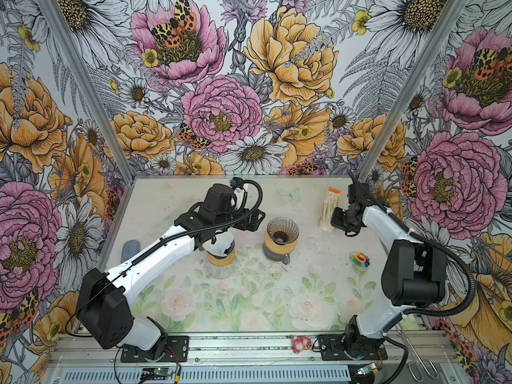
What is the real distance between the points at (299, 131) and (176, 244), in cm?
79.9
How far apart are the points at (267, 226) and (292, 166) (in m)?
0.501
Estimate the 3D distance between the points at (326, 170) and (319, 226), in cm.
37.1
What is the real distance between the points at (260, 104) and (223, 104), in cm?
14.8
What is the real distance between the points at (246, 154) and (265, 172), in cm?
16.0
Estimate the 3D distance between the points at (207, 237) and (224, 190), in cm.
12.4
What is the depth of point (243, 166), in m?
1.240
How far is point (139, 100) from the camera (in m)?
0.968
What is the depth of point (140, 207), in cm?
111.8
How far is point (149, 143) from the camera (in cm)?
112.9
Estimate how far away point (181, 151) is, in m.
1.166
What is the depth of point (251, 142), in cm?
112.4
